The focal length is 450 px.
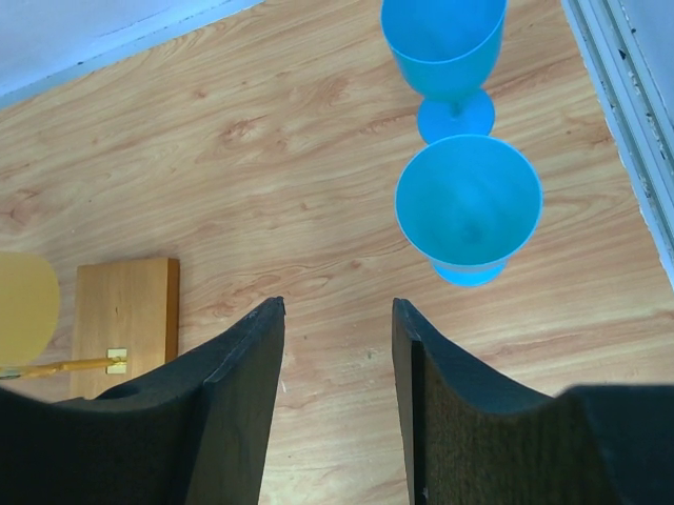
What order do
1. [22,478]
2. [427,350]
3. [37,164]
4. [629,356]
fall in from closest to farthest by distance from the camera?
[22,478] → [427,350] → [629,356] → [37,164]

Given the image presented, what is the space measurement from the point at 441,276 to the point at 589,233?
0.135 meters

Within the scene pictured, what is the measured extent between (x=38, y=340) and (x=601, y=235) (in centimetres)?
46.1

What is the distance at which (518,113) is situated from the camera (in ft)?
1.394

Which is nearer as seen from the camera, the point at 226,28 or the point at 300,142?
the point at 300,142

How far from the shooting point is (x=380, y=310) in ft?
1.415

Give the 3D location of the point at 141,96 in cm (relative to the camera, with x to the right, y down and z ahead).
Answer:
(-23.6, -19.0, 55.5)

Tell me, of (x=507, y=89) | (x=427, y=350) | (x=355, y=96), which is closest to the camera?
(x=427, y=350)

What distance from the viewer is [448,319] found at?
1.353ft

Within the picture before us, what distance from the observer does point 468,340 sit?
0.405 metres

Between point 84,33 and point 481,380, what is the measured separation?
0.660 metres

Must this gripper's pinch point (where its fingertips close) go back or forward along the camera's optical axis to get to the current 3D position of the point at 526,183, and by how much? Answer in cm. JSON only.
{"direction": "forward", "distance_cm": 12.3}

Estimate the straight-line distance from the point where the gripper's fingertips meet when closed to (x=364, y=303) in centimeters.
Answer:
29.0

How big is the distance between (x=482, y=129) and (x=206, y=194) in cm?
29.9

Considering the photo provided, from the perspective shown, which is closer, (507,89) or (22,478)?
(22,478)

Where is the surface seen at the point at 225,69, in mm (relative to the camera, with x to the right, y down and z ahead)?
(-128, -212, 527)

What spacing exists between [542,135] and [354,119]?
186 millimetres

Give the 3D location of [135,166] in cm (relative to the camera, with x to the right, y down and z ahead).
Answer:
(-23.6, -10.1, 53.9)

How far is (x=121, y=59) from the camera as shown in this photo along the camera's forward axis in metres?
0.574

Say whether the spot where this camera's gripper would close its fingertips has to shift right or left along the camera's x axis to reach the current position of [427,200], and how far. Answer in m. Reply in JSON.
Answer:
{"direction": "right", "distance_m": 0.064}

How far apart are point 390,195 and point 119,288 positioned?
304mm

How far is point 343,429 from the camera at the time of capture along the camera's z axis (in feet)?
1.385

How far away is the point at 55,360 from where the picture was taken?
526mm

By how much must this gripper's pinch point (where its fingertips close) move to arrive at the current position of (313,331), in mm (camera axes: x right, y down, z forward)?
(-23, 59, 297)

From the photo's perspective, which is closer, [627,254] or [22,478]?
[22,478]

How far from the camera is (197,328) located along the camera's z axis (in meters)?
0.482

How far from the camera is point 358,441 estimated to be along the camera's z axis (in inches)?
16.41
